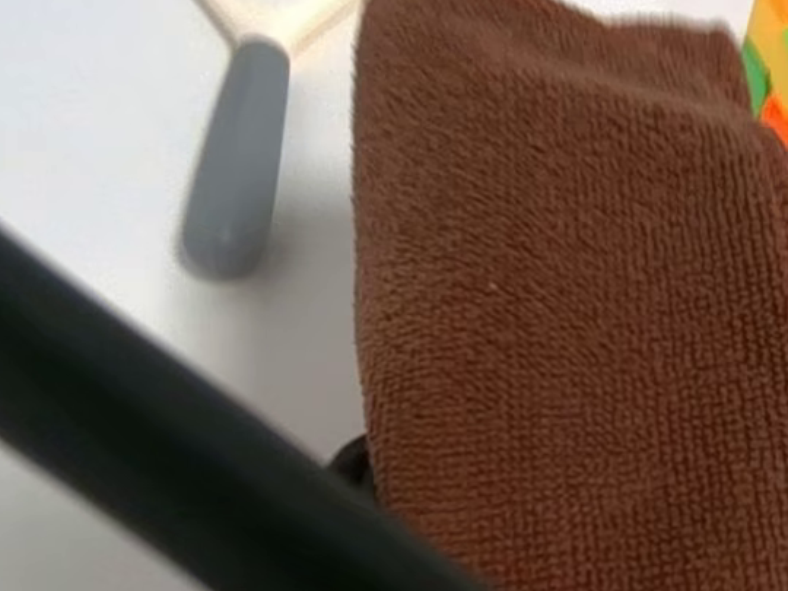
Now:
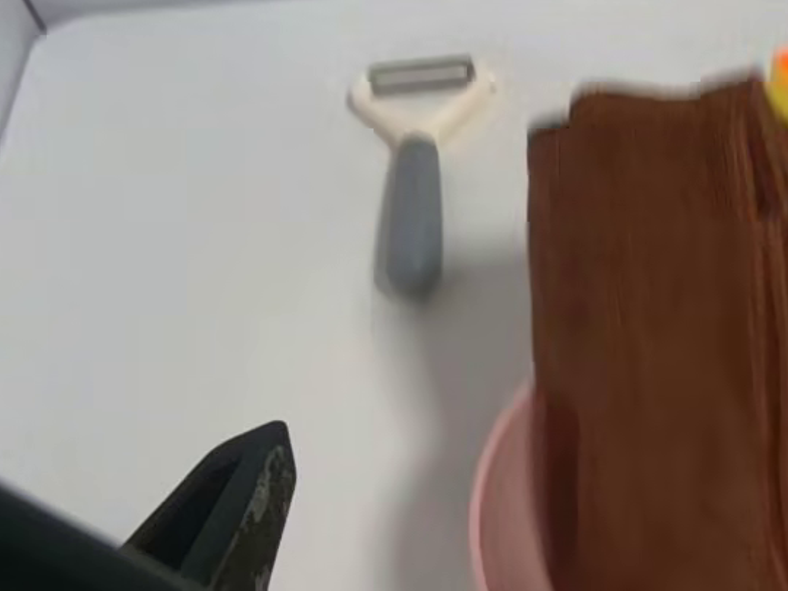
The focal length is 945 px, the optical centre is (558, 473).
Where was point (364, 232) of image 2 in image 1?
[176, 168]
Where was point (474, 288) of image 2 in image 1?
[314, 268]
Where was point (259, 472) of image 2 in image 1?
on the gripper
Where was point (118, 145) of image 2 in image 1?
out of view
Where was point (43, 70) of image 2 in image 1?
out of view
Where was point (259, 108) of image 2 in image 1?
out of view
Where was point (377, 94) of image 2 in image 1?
out of view
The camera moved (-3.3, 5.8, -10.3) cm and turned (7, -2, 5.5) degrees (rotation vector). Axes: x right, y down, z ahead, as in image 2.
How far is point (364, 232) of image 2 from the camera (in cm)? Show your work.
Same point in image 1: (176, 168)
Lens distortion: small
With the camera's turn undone = (176, 168) rotated by (-7, 2, -5.5) degrees = (203, 329)
Shift in x = 203 - 364 = -161 px
Pixels from centre = 203 - 558 = -355 px
Depth = (focal length · move right - pixels from centre · move ahead) / shift = (945 · (-3.3) - (-355) · (-10.3)) / (-161) = (-3118.5 - 3656.5) / (-161) = -6775 / (-161) = 42.1 cm
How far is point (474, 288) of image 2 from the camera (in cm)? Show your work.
Same point in image 1: (314, 268)
Lens distortion: small
With the camera's turn undone = (314, 268) rotated by (-7, 2, -5.5) degrees = (340, 409)
Shift in x = 340 - 474 = -134 px
Pixels from centre = 340 - 558 = -218 px
Depth = (focal length · move right - pixels from centre · move ahead) / shift = (945 · (-3.3) - (-218) · (-10.3)) / (-134) = (-3118.5 - 2245.4) / (-134) = -5363.9 / (-134) = 40.0 cm
